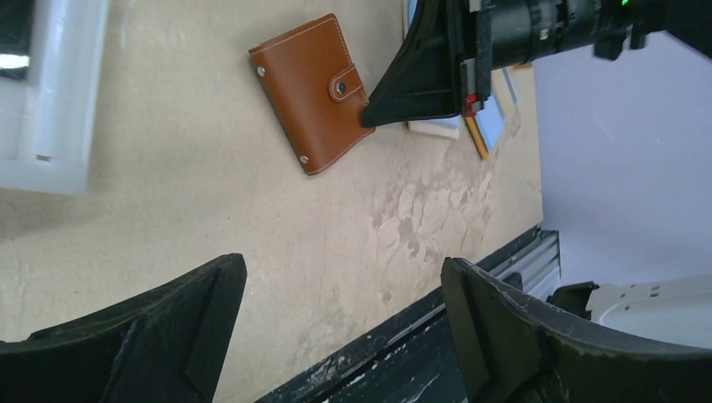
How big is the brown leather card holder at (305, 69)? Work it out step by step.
True size ≈ 10.1 cm
Opposite edges: (290, 31), (344, 153)
Size in the image = sqrt((344 - 290)^2 + (153 - 31)^2) = 133 px
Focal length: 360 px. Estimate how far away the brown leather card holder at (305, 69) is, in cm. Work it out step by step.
Depth = focal length * true size / size in the image = 360 * 10.1 / 133 = 27.3 cm
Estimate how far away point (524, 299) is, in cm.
9.7
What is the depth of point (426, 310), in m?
0.427
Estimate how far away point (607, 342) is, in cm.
6.3
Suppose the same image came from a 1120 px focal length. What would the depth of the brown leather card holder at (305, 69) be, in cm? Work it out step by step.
Depth = focal length * true size / size in the image = 1120 * 10.1 / 133 = 85.1 cm
